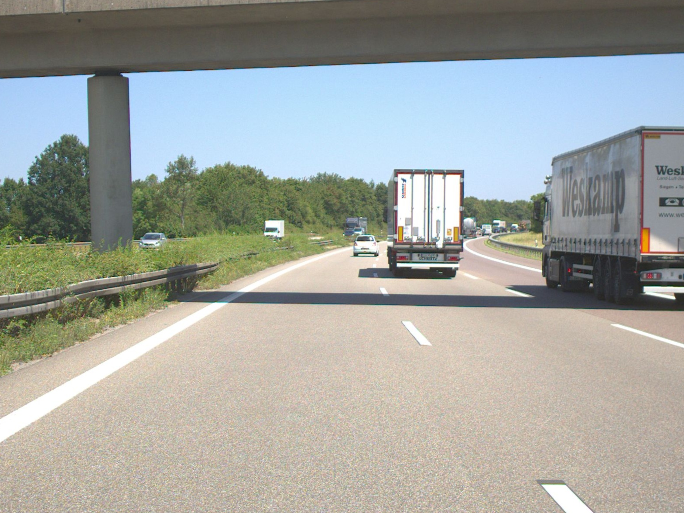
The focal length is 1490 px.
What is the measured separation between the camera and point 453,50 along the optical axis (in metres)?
33.9

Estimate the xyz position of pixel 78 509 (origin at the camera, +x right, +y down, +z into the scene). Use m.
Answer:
(-1.48, 1.41, 8.37)

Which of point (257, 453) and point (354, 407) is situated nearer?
point (257, 453)

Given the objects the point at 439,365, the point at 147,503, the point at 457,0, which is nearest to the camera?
the point at 147,503

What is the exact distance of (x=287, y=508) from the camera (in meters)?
8.37

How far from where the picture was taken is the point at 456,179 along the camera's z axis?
54.3 metres

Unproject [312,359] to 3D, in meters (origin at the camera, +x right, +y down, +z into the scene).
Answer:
(-0.36, 1.27, 18.53)

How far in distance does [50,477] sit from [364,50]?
25784 mm

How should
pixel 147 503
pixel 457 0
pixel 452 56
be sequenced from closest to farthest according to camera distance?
pixel 147 503
pixel 457 0
pixel 452 56

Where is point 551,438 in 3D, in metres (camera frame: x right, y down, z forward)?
(1.60, 1.38, 11.42)

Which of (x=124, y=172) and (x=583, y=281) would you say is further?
(x=583, y=281)

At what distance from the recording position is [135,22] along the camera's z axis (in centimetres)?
3449

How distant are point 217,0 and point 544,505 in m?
25.3

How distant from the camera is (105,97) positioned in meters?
35.9

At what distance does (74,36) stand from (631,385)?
74.3ft

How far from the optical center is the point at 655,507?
8.60m

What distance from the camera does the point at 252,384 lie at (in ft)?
49.9

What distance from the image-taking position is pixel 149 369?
16945mm

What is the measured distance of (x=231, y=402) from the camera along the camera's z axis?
13502 mm

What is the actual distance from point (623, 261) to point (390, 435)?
26.3 meters

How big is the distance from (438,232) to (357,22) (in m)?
20.8

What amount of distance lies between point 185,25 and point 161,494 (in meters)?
27.0
